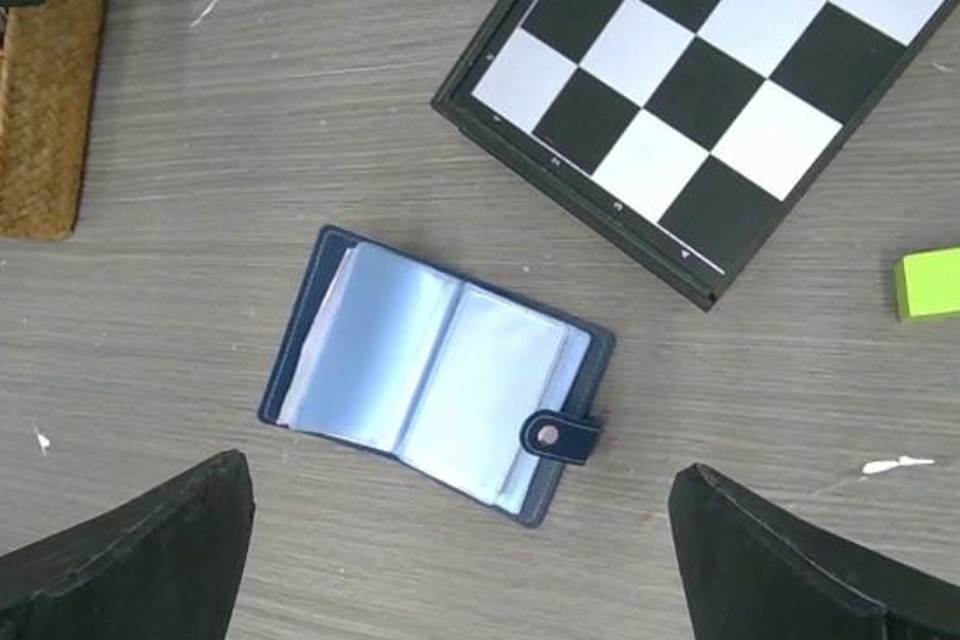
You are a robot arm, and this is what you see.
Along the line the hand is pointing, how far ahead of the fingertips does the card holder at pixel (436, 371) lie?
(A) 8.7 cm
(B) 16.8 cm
B

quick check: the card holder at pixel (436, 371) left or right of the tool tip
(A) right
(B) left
B

